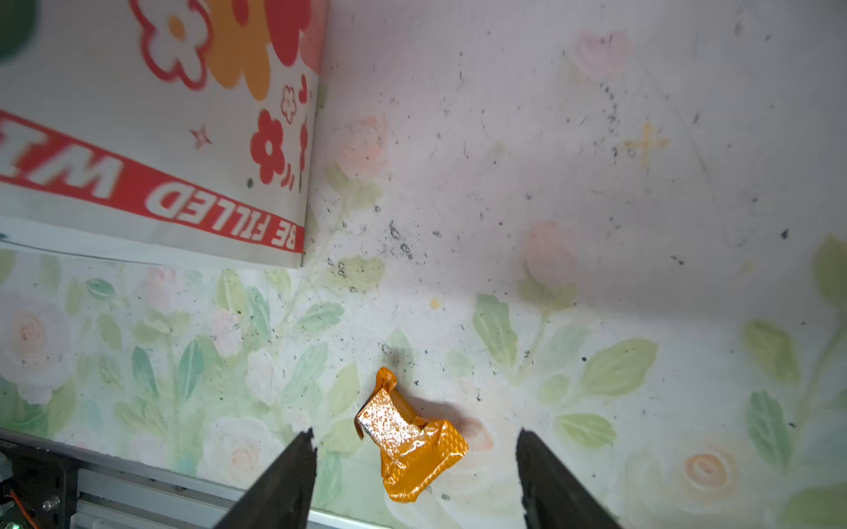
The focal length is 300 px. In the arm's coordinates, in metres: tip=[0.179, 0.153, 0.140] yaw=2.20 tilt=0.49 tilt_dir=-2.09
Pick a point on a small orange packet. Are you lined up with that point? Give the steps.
Small orange packet: pixel (408, 453)
Going straight down, the gripper lands at: (450, 347)
Error right in the image ≈ -0.029 m
Error up in the image ≈ -0.069 m
Image right, in the arm's axes = (cos(yaw), sin(yaw)) = (cos(2.20), sin(2.20)) = (-0.589, 0.808)
Image up, in the arm's axes = (-sin(yaw), cos(yaw)) = (-0.808, -0.589)
Move = error right * image right + error up * image up = -0.029 * (-0.589, 0.808) + (-0.069) * (-0.808, -0.589) = (0.073, 0.017) m
Goal = tip + move = (0.179, 0.153) + (0.073, 0.017) = (0.252, 0.170) m
Distance to move = sqrt(0.073^2 + 0.017^2) = 0.075 m
Lined up (within 0.02 m)? 0.075 >= 0.02, so no
